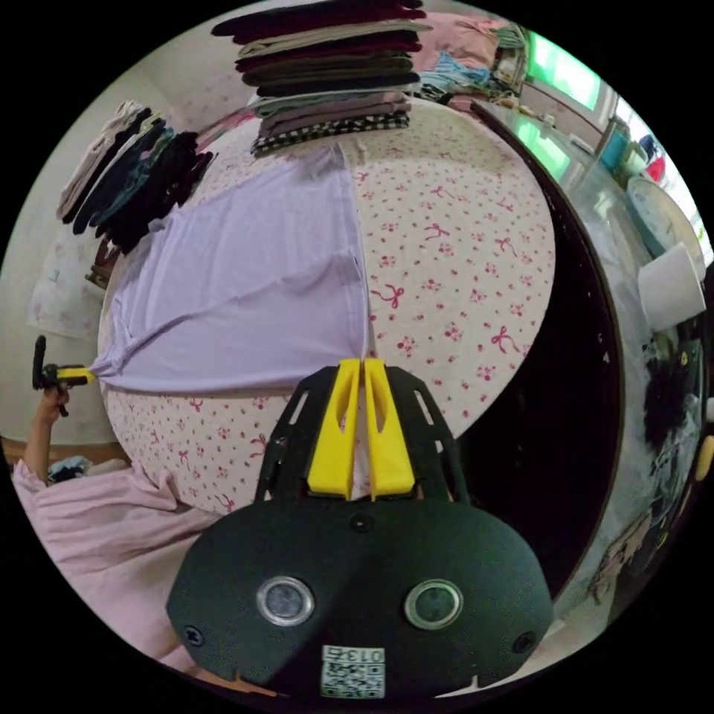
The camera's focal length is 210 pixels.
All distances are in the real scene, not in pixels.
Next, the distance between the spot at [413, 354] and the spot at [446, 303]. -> Just about 0.078 m.
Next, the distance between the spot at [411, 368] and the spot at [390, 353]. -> Just about 0.030 m.
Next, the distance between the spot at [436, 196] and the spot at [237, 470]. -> Just about 0.517 m.
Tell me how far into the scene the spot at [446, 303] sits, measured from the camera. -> Estimated at 0.236 m.
